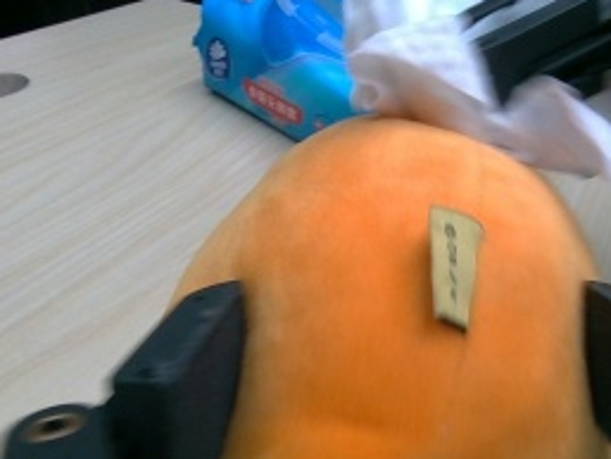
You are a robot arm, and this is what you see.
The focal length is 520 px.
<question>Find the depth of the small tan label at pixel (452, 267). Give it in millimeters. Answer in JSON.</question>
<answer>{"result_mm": 83}</answer>
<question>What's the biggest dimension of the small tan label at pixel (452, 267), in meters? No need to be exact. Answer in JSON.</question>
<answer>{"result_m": 0.02}</answer>
